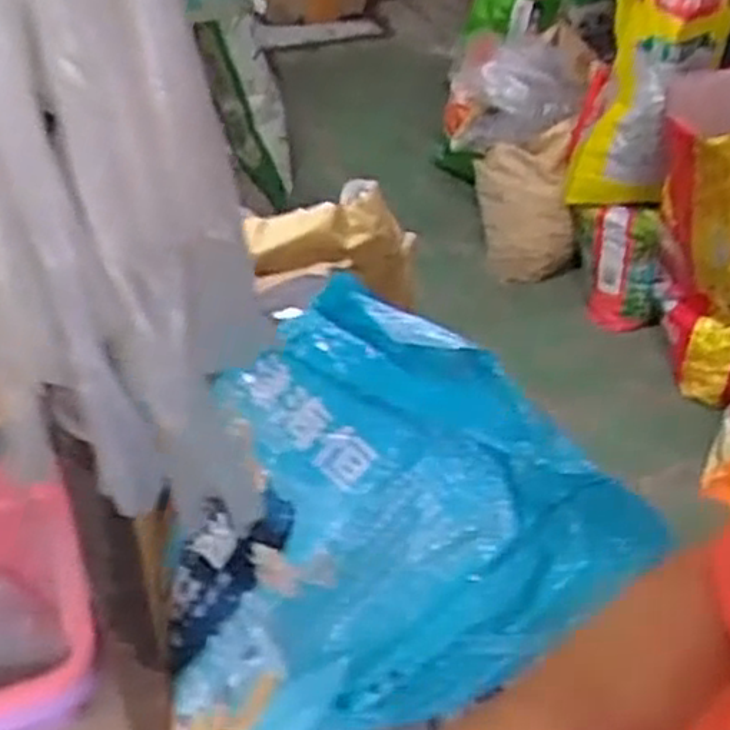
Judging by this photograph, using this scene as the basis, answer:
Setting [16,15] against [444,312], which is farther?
[444,312]

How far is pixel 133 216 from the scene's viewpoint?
441 mm

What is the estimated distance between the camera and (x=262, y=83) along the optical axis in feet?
6.774

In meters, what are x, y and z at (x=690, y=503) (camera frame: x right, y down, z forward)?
(0.566, 0.240, 1.741)

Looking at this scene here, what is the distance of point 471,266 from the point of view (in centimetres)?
214.0

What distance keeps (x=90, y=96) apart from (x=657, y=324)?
1.588m

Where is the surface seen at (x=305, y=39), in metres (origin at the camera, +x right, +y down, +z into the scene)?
(-0.152, -0.833, 2.573)

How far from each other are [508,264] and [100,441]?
60.39 inches

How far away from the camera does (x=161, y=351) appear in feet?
1.618

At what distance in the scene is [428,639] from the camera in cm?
77.7

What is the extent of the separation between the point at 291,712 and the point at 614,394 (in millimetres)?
1195

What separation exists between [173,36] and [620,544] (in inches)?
19.99

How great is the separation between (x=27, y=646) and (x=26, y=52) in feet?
1.907

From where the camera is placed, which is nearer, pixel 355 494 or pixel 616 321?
pixel 355 494

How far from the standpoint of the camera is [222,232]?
496 millimetres

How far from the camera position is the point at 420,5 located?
258.0cm

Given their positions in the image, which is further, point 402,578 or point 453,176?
point 453,176

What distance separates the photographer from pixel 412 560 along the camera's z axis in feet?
2.638

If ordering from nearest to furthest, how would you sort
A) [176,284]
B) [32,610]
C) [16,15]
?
[16,15], [176,284], [32,610]

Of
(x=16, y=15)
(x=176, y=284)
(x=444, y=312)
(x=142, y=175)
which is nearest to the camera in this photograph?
(x=16, y=15)

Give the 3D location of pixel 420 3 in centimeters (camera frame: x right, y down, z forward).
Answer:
(14.1, -92.7, 256.7)

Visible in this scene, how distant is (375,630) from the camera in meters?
0.797

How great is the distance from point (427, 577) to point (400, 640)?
52mm
